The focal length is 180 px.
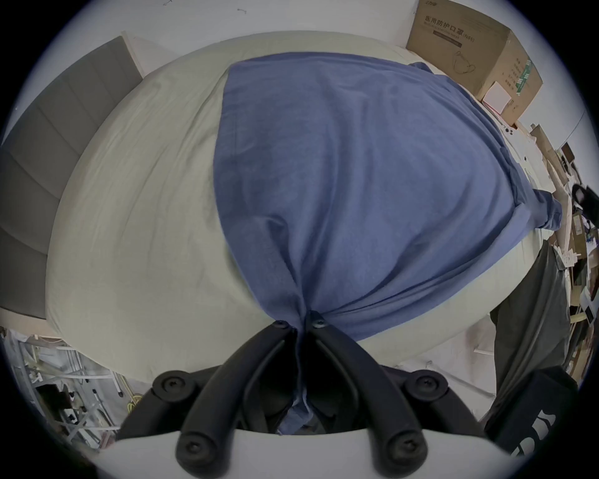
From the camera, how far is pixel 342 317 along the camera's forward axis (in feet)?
0.35

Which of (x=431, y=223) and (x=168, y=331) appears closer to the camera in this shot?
(x=168, y=331)

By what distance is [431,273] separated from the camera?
11.8cm

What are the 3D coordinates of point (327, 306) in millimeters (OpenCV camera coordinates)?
(18, 43, 110)

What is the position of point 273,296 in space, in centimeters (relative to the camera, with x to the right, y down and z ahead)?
(-1.6, 3.5, 10.7)

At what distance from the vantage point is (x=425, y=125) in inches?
6.37

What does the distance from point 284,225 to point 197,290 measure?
7.7 cm

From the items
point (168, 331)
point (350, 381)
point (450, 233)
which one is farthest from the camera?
point (450, 233)

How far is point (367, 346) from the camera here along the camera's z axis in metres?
0.10

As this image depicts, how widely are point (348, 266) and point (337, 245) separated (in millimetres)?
15

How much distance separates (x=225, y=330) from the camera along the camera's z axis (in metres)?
0.10

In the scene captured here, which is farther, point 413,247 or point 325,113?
point 325,113

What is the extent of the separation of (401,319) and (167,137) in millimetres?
300

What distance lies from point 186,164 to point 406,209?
19.9 cm

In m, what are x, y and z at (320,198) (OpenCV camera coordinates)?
(0.015, -0.030, 0.125)

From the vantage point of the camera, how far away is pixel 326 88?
168mm

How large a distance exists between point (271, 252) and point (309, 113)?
0.484ft

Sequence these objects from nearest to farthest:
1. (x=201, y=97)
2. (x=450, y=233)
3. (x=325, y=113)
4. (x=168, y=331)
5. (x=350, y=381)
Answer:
(x=350, y=381), (x=168, y=331), (x=450, y=233), (x=325, y=113), (x=201, y=97)

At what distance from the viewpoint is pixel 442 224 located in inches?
4.89

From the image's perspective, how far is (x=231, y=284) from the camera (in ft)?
0.36

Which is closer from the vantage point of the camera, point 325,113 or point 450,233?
point 450,233

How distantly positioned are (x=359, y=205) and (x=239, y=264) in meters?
0.09

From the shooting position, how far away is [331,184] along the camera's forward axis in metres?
0.13
